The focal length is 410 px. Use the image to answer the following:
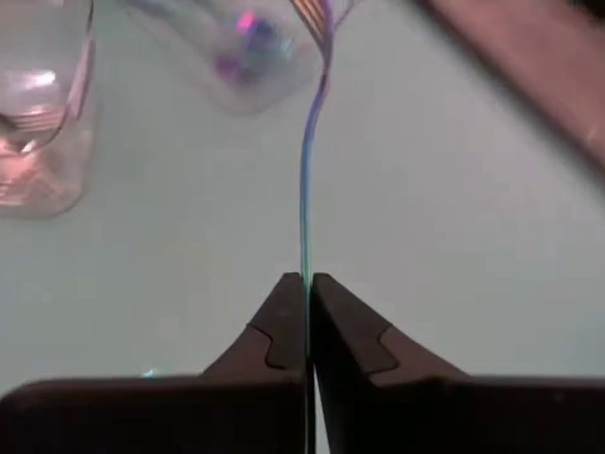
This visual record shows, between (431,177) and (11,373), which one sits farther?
(431,177)

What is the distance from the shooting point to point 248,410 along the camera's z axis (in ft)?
0.116

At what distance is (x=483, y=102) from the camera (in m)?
0.523

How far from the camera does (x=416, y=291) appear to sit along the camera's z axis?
1.288 ft

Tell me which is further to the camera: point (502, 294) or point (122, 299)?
point (502, 294)

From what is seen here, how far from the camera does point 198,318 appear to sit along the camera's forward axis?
1.079ft

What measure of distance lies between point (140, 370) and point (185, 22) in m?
0.367

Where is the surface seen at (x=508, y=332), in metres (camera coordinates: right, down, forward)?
(0.193, 0.099, 0.401)

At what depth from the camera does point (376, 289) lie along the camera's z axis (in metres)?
0.383

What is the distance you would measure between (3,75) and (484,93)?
537 mm

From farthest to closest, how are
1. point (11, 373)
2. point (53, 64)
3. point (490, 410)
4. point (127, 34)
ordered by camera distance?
point (127, 34), point (53, 64), point (11, 373), point (490, 410)

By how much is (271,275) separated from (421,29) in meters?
0.401

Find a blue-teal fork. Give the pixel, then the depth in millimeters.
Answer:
[306, 150], 424 millimeters

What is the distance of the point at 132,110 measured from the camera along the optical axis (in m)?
0.389

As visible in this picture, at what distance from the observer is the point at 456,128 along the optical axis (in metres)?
0.493

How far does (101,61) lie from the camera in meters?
0.403

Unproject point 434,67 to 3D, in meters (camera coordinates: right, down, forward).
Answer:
(0.164, -0.200, 0.526)

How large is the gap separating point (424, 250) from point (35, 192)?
358 millimetres
